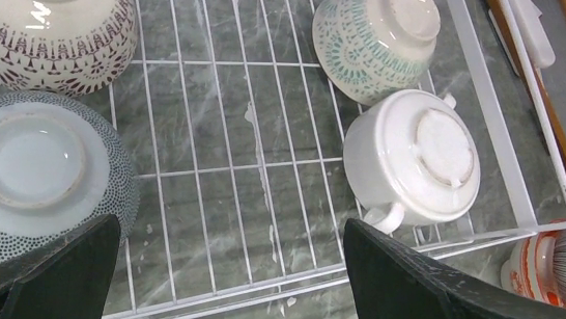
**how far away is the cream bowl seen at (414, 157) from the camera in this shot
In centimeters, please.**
29.0 cm

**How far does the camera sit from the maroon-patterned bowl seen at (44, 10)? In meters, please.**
0.220 m

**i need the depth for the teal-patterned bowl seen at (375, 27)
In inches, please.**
12.3 in

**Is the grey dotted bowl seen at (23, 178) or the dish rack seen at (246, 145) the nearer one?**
The grey dotted bowl

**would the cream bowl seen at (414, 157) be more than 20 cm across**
No

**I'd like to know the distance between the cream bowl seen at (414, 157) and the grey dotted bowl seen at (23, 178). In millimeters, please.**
249 mm

